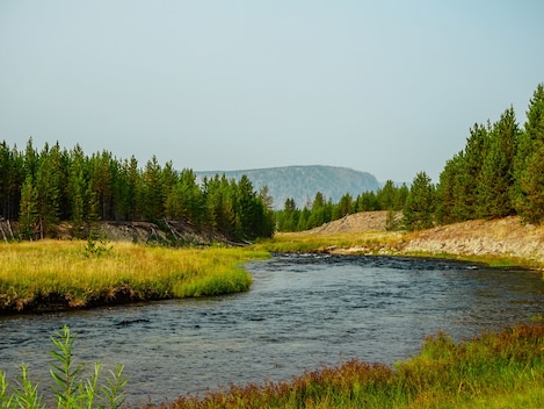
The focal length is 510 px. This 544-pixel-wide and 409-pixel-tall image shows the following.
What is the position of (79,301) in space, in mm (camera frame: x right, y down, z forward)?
(-8984, 4520, 23869)

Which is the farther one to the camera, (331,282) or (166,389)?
(331,282)

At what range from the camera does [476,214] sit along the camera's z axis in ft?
233

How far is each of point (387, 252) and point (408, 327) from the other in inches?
2116

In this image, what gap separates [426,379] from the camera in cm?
1147

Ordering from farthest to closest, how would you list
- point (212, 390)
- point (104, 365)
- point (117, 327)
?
point (117, 327)
point (104, 365)
point (212, 390)

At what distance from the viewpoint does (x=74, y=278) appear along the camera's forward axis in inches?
992

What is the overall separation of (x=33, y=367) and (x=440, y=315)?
16831 millimetres

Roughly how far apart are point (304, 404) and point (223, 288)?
2055 centimetres

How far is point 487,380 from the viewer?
11245 millimetres

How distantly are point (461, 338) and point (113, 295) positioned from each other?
16447mm

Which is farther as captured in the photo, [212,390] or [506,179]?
[506,179]

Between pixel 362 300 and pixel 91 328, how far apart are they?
14886mm

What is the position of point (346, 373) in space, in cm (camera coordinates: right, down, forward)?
(174, 395, 1196)

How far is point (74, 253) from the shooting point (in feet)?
119

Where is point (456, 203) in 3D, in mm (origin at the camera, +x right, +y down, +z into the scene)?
(27221, -79, 75471)

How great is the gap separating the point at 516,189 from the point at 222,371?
5624cm

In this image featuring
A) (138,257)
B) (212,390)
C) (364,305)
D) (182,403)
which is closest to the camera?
(182,403)

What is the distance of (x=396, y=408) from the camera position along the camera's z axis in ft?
30.0

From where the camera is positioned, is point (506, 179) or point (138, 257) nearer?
point (138, 257)

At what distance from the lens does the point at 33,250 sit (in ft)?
135

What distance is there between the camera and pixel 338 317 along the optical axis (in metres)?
22.9

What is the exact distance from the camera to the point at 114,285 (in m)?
26.1
